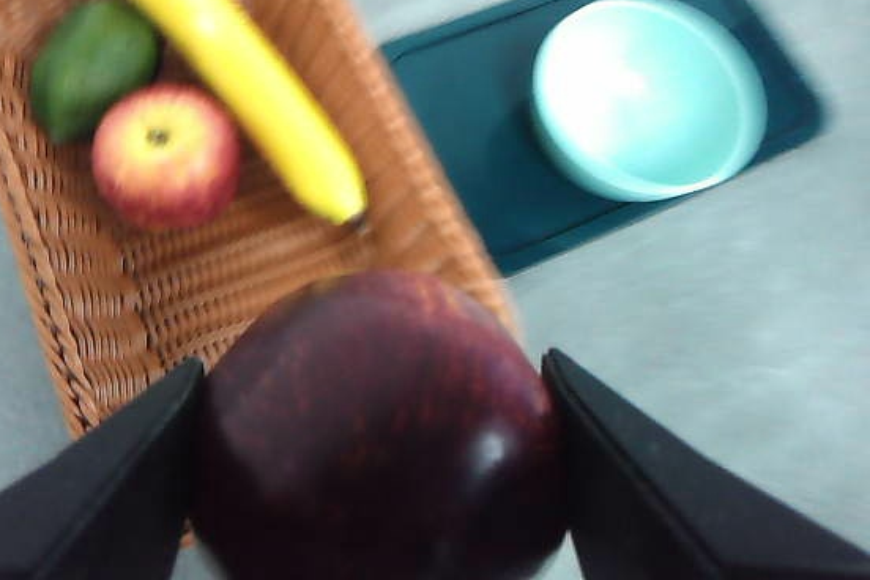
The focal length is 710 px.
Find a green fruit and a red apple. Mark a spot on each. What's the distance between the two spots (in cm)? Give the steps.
Green fruit: pixel (101, 52), depth ≈ 35.8 cm
Red apple: pixel (164, 142), depth ≈ 32.8 cm
Gap across the image ≈ 6.2 cm
Depth gap = 35.8 - 32.8 = 3.0 cm
Straight-line distance = √(gap across the image² + depth gap²) = √(6.2² + 3.0²) = 6.9 cm
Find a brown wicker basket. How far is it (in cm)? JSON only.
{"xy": [125, 303], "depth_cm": 36.0}
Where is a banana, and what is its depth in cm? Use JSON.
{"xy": [185, 0], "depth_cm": 36.0}
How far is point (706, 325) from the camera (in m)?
0.407
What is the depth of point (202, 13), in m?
0.365
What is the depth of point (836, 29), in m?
0.494
